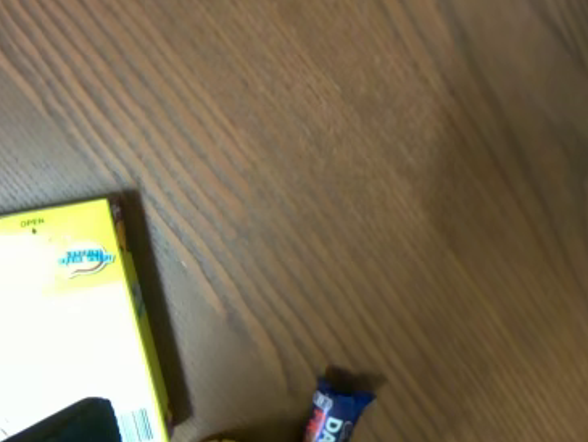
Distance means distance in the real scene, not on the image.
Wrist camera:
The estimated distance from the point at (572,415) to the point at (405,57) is 27.8 centimetres.
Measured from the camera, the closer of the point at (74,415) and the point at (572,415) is the point at (74,415).
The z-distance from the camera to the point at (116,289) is 30.3 centimetres.
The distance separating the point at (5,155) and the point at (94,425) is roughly 27.2 centimetres.
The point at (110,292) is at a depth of 30.4 centimetres.
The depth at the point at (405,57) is 32.6 centimetres.
